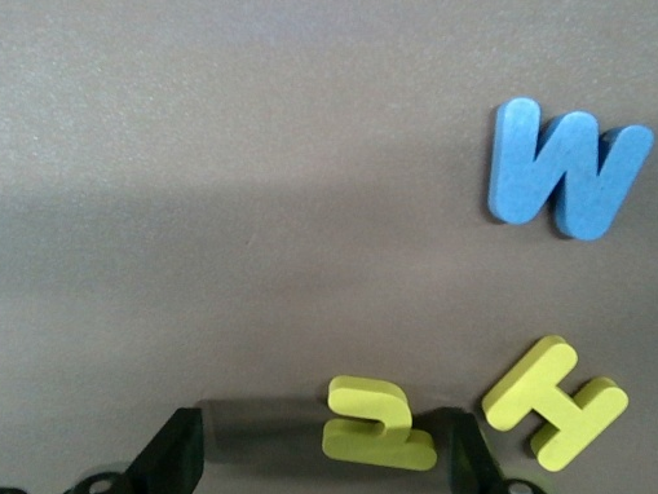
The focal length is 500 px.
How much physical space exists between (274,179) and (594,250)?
9.0 centimetres

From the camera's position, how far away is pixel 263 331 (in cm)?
14.6

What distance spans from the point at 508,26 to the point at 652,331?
3.71 inches

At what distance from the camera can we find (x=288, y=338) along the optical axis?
146 millimetres

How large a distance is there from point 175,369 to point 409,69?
4.25 inches

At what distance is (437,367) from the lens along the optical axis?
0.145 m

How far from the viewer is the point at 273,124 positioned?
0.442ft

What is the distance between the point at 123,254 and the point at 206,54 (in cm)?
6.0

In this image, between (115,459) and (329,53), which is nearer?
(329,53)

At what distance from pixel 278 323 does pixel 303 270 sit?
17 mm

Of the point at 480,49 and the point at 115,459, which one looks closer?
the point at 480,49

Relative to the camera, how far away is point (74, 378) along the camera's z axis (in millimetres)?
154

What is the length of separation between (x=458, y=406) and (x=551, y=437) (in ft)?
0.090

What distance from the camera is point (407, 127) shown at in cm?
13.2

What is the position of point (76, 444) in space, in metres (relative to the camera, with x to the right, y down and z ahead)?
(-0.078, 0.061, 0.158)

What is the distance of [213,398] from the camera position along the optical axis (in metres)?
0.152

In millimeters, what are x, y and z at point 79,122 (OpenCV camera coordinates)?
(-67, -34, 138)

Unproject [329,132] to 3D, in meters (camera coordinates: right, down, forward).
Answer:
(0.000, -0.030, 0.134)

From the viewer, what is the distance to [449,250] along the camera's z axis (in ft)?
0.452

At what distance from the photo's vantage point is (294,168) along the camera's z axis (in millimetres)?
136

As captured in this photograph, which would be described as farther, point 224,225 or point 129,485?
point 224,225
